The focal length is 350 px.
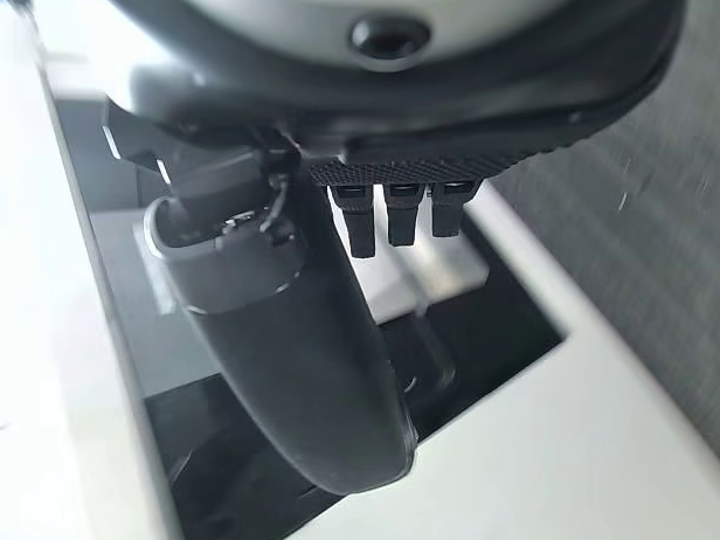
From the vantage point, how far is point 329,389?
0.080 metres

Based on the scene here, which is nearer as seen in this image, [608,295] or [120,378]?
[120,378]

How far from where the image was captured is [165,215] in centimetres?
6.3

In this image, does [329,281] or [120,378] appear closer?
[329,281]

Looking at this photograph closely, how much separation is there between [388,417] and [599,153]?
665 mm

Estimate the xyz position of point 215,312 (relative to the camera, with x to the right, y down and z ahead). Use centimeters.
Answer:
(-2.8, 0.8, 6.8)

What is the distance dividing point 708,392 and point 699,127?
0.379m

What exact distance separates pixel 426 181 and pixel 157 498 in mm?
303

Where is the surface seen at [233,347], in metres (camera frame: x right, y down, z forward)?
(-0.026, 0.016, 0.072)

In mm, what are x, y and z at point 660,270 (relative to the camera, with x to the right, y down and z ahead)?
(460, 1, 540)

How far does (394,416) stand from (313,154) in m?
0.069

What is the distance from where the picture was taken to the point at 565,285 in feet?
2.138

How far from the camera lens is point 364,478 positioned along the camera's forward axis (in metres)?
0.099

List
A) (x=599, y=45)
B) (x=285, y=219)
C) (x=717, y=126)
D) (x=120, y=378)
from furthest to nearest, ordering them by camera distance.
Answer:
(x=717, y=126), (x=120, y=378), (x=285, y=219), (x=599, y=45)

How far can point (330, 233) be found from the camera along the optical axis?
7.1cm

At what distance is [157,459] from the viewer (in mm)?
273

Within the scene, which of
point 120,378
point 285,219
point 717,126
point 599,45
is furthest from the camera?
point 717,126

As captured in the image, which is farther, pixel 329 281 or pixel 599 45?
pixel 329 281

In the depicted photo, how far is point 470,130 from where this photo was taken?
0.053 m

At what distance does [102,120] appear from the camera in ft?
1.415

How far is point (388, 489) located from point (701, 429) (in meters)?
0.519

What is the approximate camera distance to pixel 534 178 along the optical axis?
2.192ft

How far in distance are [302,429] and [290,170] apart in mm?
62
